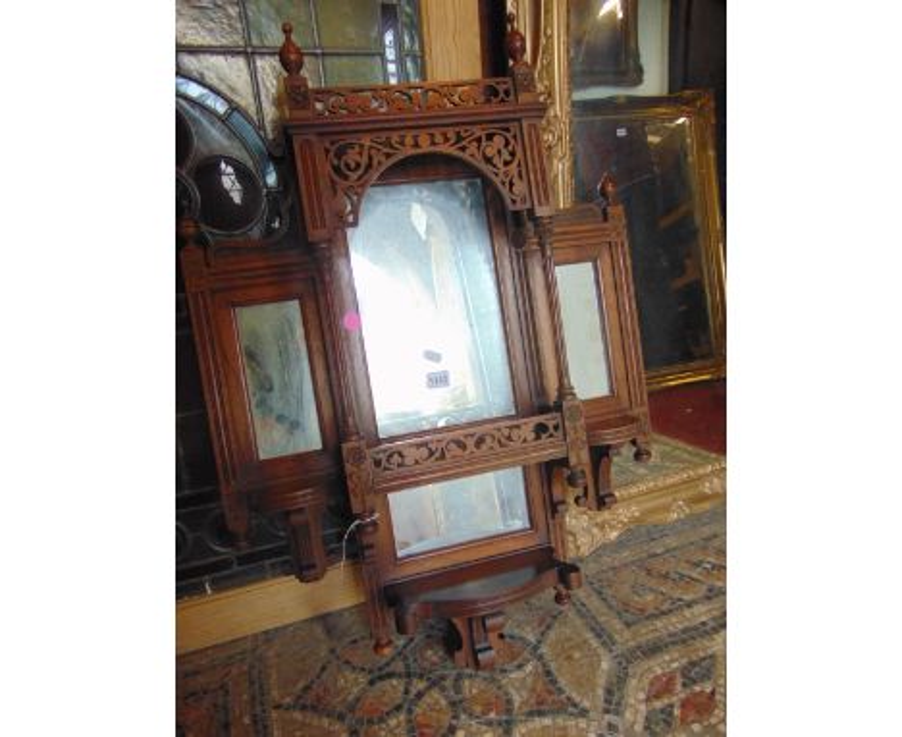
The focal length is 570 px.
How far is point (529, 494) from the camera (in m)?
1.02
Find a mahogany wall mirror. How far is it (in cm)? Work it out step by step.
Position in the image: (424, 348)
Edge pixels: (396, 87), (459, 660)
Size in pixels = sqrt((459 - 396)^2 + (660 - 87)^2) = 576 px
Physical size: about 94.4 cm
Depth = focal length * physical size / size in pixels = 570 * 94.4 / 576 = 93.4 cm
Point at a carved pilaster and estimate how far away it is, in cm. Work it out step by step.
Position in the image: (338, 342)
Edge pixels: (322, 244), (351, 436)
Size in pixels = sqrt((351 - 322)^2 + (436 - 244)^2) = 194 px
Physical size: about 29.5 cm
Depth = focal length * physical size / size in pixels = 570 * 29.5 / 194 = 86.7 cm
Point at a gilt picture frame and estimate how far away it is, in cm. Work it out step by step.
Position in the image: (663, 222)
Edge pixels: (636, 99), (698, 377)
Size in pixels = sqrt((698 - 636)^2 + (377 - 99)^2) = 285 px
Physical size: about 64.1 cm
Depth = focal length * physical size / size in pixels = 570 * 64.1 / 285 = 128.2 cm
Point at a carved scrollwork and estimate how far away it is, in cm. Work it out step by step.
Position in the image: (440, 139)
Edge pixels: (328, 166), (519, 153)
Size in pixels = sqrt((519 - 328)^2 + (166 - 153)^2) = 191 px
Physical size: about 29.0 cm
Depth = focal length * physical size / size in pixels = 570 * 29.0 / 191 = 86.5 cm
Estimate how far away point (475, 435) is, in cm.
90.4
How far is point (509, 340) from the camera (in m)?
0.99
